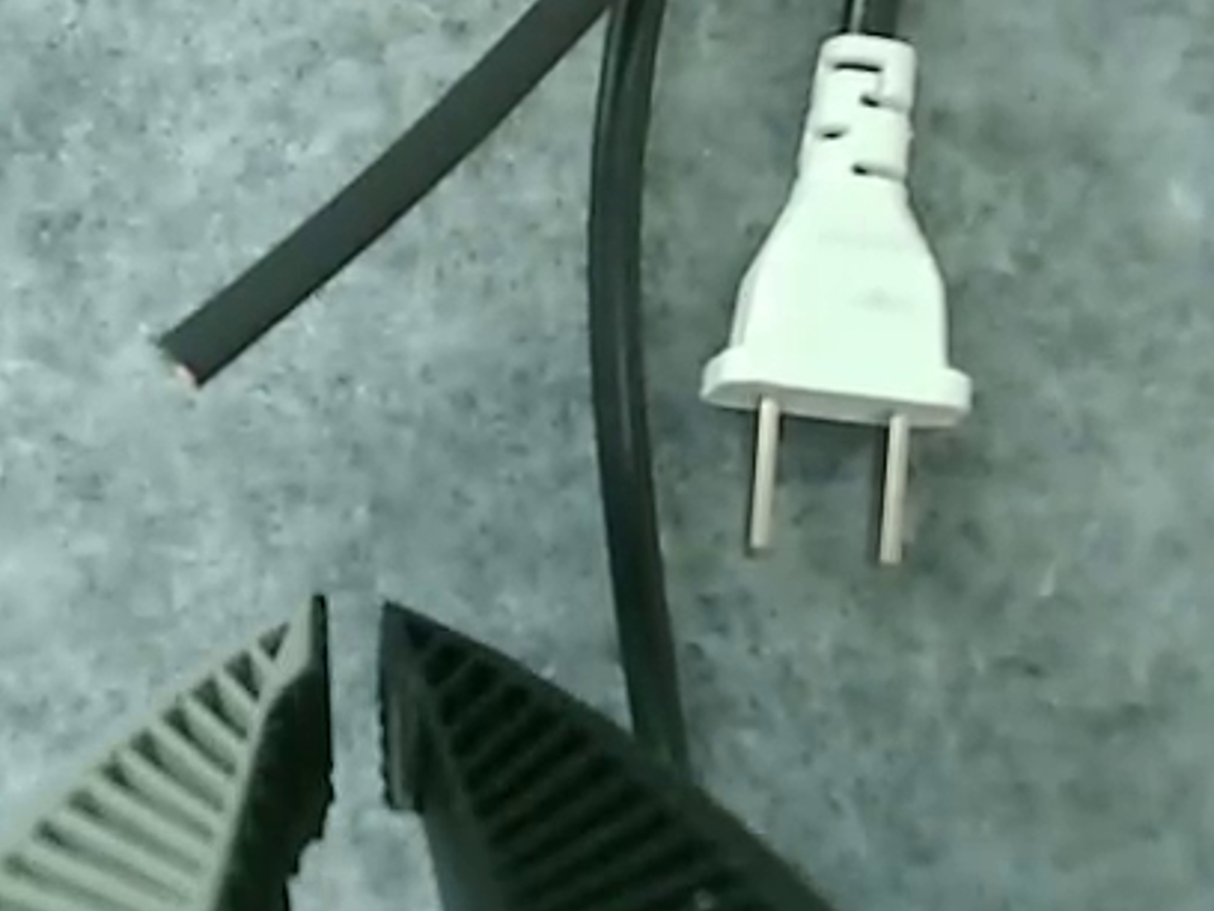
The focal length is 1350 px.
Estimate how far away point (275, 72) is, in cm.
15.0
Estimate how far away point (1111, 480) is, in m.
0.149
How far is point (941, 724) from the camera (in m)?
0.151
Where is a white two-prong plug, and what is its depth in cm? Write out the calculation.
Pixel: (837, 331)
Opposite edges: (752, 268), (947, 339)
Apparent size = √((947 - 752)² + (339 - 268)²) = 208 px
Actual size ≈ 2.1 cm
Distance from the camera = focal length × actual size / apparent size = 1350 × 2.1 / 208 = 13.6 cm
